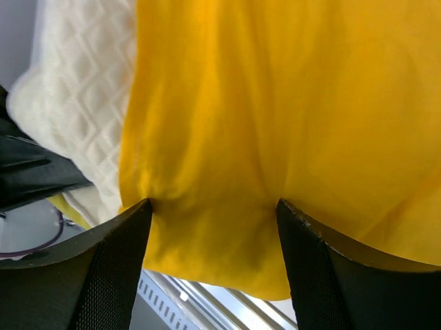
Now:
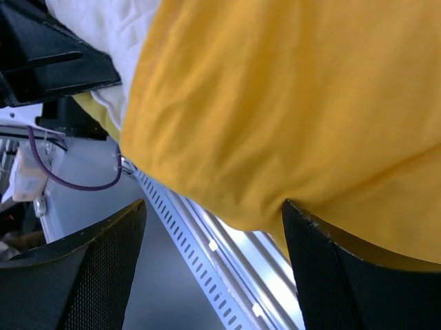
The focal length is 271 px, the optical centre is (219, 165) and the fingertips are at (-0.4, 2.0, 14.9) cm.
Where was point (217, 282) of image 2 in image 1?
[186, 322]
